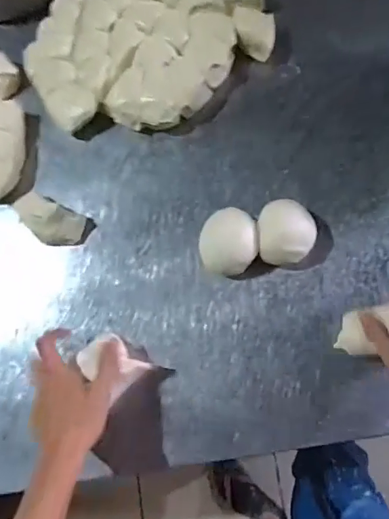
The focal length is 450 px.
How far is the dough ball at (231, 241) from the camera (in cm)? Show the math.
Endpoints: (227, 207), (227, 276)
Actual size ≈ 8.6 cm
Size in the image = 276 - 207 = 69 px
Distance = focal length * actual size / size in the image = 450 * 8.6 / 69 = 56.1 cm
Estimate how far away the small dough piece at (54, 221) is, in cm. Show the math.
Endpoints: (12, 205), (82, 239)
Actual size ≈ 9.9 cm
Size in the image = sqrt((82 - 12)^2 + (239 - 205)^2) = 78 px
Distance = focal length * actual size / size in the image = 450 * 9.9 / 78 = 57.1 cm
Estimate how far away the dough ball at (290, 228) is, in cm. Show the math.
Endpoints: (286, 198), (286, 265)
Actual size ≈ 8.3 cm
Size in the image = 265 - 198 = 67 px
Distance = focal length * actual size / size in the image = 450 * 8.3 / 67 = 55.7 cm
